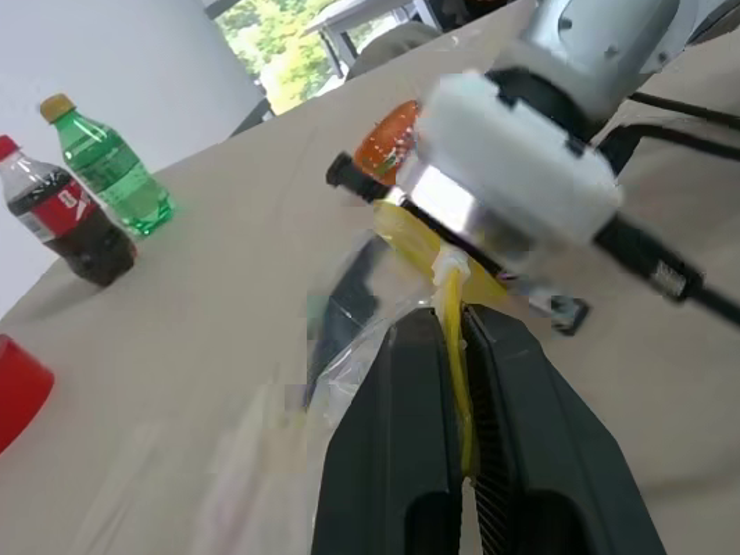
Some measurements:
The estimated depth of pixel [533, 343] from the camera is 78 millimetres.
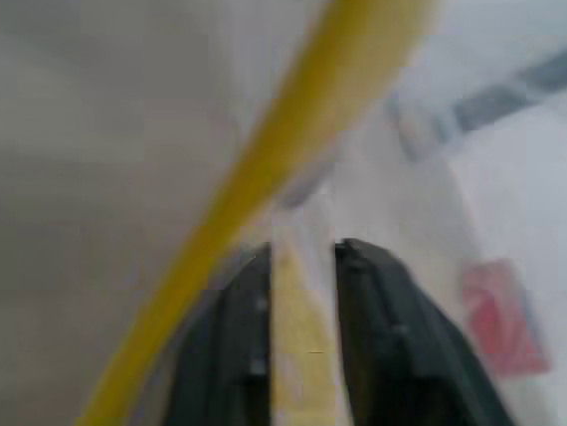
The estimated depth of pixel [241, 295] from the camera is 71 millimetres.
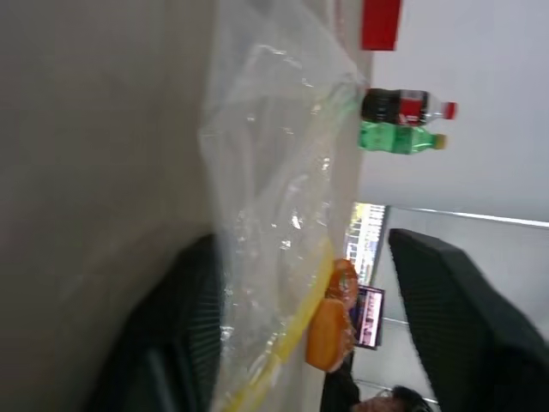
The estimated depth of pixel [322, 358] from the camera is 351 millimetres.
